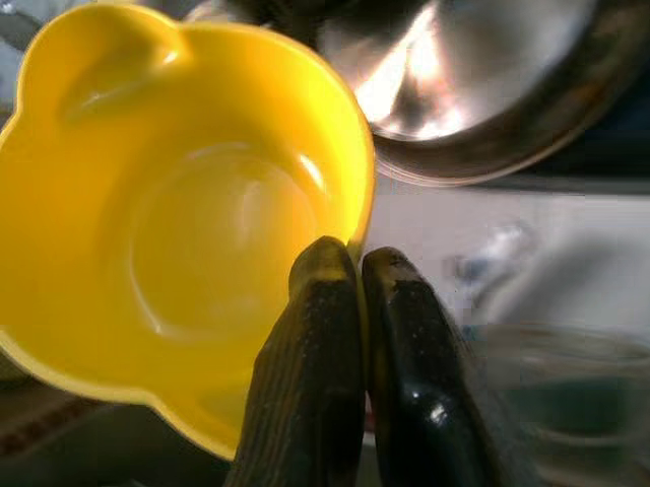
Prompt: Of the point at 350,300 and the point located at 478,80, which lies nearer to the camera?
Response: The point at 350,300.

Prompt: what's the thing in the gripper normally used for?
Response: holding or mixing food

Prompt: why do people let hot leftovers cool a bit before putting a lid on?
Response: It lets steam escape so less condensation builds up and makes the food soggy.

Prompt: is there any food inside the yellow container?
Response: no, it's empty

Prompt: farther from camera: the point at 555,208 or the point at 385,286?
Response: The point at 555,208.

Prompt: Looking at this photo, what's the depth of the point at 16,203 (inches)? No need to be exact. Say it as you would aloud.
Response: Five inches.

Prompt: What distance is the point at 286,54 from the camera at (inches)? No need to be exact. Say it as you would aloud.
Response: Five inches.

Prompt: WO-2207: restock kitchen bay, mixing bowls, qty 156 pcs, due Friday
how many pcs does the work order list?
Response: 156 pcs

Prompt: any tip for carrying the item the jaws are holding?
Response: Keep a firm grip on the rim and hold it level so nothing inside spills.

